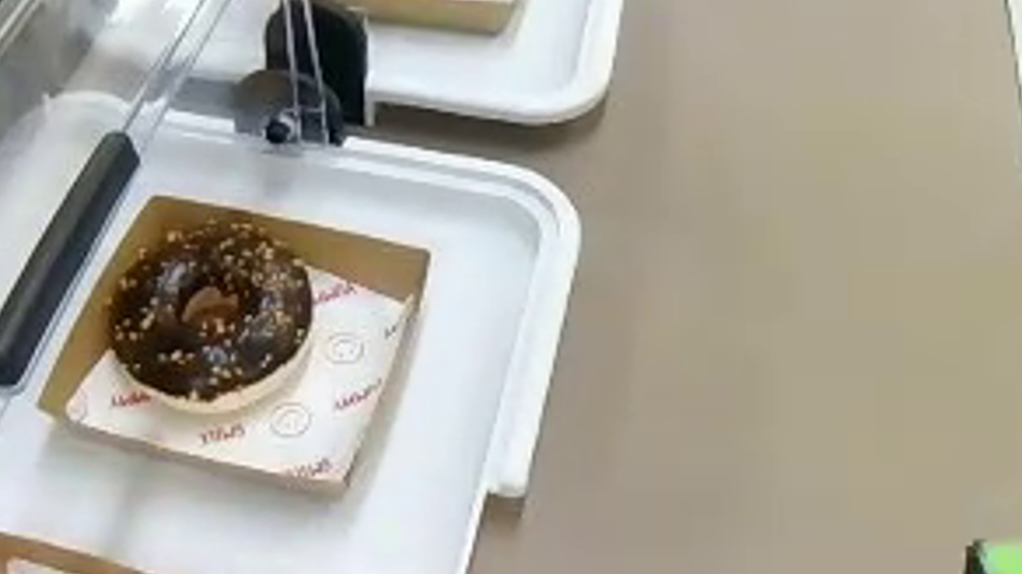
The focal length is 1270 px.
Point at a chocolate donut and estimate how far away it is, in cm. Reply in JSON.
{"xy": [211, 313], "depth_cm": 55.3}
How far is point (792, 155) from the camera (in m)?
0.683
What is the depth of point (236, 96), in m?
0.652
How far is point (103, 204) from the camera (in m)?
0.375
